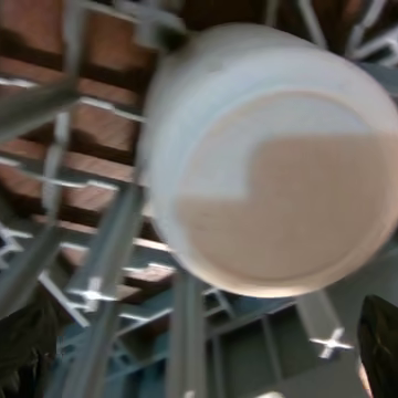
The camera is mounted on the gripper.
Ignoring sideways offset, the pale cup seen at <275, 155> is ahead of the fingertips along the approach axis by 0.007 m.
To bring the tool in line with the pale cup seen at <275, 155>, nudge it right.
